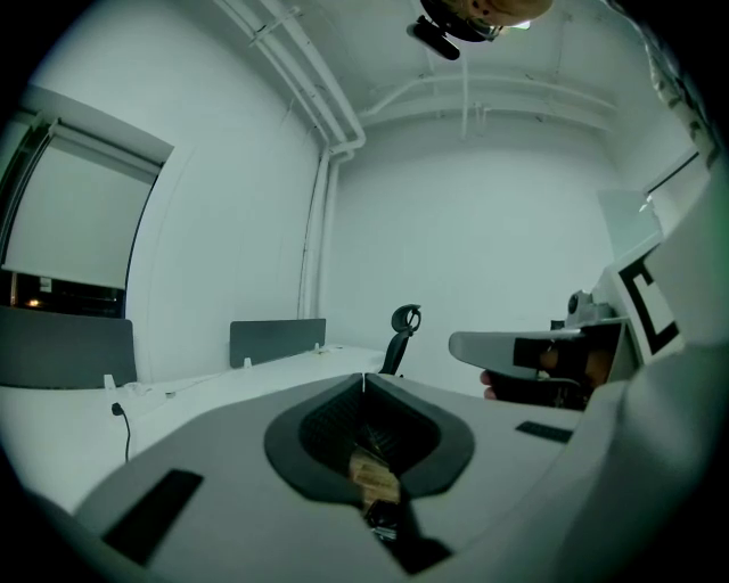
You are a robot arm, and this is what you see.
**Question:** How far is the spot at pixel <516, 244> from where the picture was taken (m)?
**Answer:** 1.16 m

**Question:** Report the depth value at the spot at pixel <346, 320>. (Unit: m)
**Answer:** 1.59 m

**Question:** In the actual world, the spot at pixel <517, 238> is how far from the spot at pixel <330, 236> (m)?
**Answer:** 1.70 m

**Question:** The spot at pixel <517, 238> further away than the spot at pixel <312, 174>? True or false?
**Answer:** false

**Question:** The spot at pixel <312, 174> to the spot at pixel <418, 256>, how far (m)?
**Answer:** 1.26 m

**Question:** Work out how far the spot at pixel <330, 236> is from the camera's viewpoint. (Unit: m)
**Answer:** 1.61 m

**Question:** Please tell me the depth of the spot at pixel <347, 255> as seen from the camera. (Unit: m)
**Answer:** 1.65 m

